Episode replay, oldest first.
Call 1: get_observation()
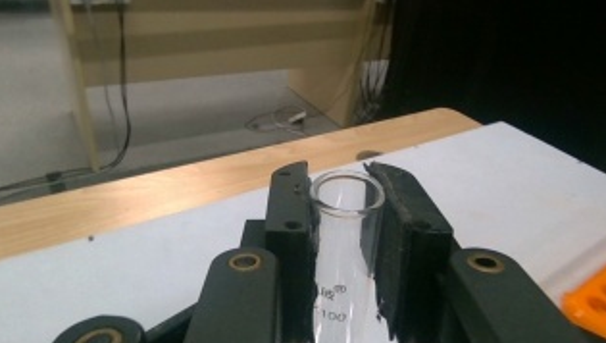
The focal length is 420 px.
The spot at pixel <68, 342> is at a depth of 2.2 in.
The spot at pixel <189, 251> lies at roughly 13.7 in from the camera.
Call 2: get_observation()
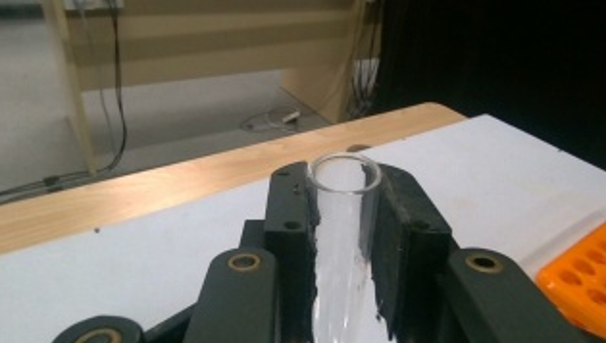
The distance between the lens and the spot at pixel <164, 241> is 14.4 in.
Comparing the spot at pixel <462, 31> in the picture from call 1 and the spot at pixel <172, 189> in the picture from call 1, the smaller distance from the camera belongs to the spot at pixel <172, 189> in the picture from call 1.
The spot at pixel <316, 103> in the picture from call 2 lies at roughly 88.2 in from the camera.
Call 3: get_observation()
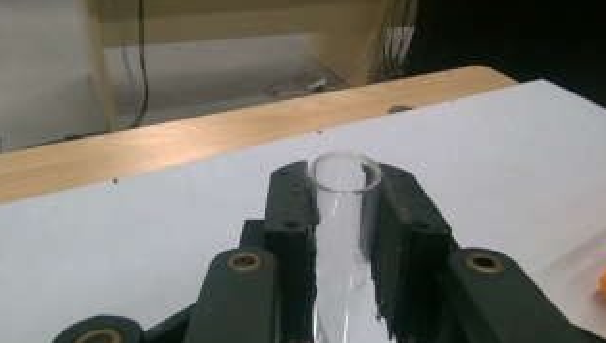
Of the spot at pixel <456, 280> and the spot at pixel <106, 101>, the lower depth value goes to the spot at pixel <456, 280>.
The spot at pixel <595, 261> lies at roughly 12.8 in from the camera.
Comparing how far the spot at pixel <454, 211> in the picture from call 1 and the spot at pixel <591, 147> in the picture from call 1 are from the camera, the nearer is the spot at pixel <454, 211> in the picture from call 1.
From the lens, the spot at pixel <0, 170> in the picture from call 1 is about 60.4 in away.
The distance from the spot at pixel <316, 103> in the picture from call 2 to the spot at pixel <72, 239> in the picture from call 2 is 76.8 in.
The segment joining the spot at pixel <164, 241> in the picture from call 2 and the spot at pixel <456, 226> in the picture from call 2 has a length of 11.4 in.
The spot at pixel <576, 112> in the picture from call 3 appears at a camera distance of 21.2 in.
